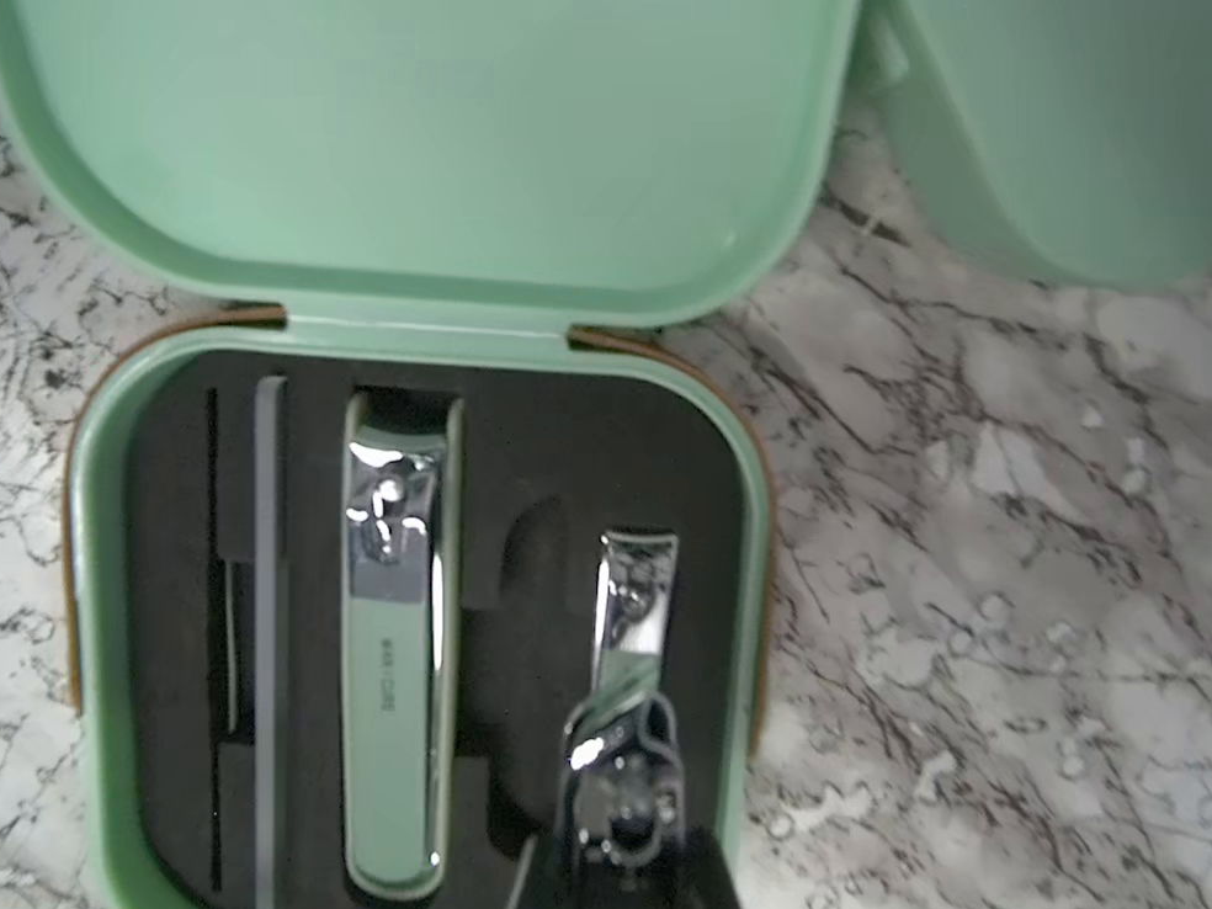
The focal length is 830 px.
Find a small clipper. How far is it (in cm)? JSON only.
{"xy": [400, 456], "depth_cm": 12.5}
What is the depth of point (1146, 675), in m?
0.15
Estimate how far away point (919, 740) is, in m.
0.16
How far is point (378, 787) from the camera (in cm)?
14.0
